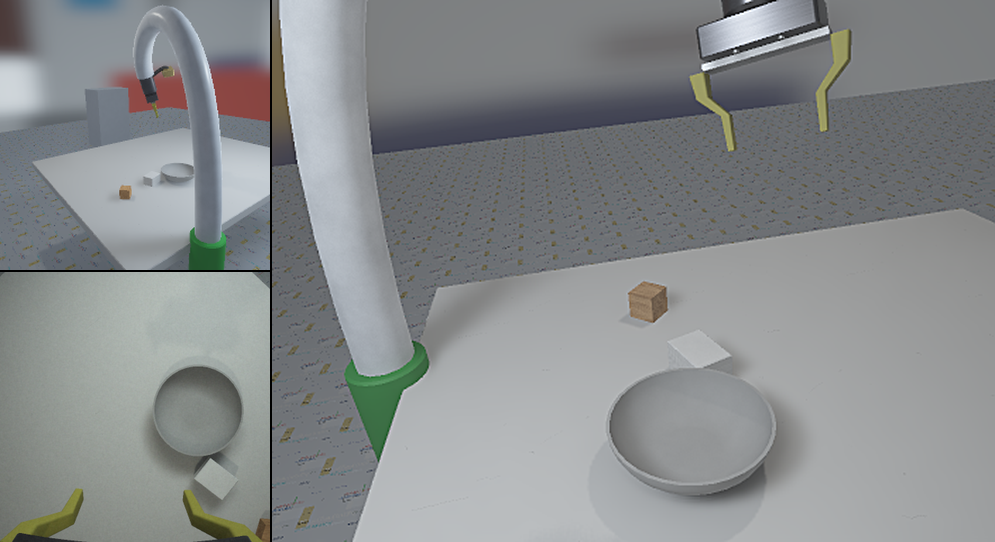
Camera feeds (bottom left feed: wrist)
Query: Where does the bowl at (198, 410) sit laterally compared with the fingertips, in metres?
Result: Maybe 0.110 m to the right.
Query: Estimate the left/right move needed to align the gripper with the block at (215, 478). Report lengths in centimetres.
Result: Close to 12.8 cm to the right.
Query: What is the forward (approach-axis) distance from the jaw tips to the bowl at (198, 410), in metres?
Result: I'd say 0.253 m.
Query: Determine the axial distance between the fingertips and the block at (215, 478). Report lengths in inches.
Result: About 7.4 in.
